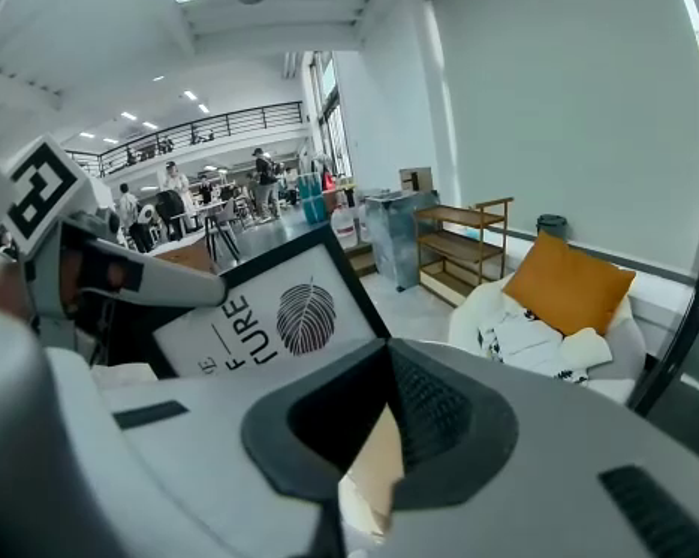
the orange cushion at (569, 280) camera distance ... 729 mm
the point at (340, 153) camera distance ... 4556 mm
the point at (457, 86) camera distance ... 1172 mm
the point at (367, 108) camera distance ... 2245 mm
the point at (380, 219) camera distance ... 1736 mm
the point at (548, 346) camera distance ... 772 mm
